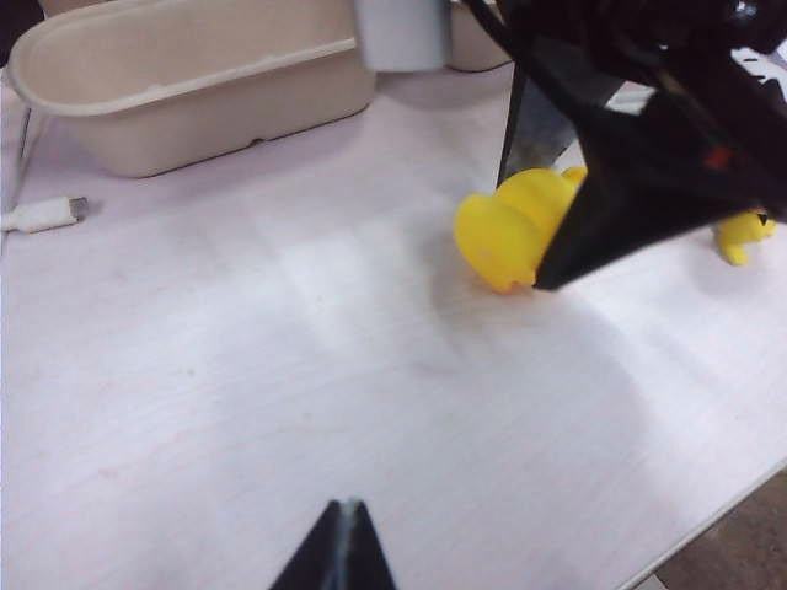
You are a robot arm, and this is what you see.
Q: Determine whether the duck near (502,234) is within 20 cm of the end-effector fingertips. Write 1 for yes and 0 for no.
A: 1
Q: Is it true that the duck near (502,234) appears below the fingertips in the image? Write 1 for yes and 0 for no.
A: 0
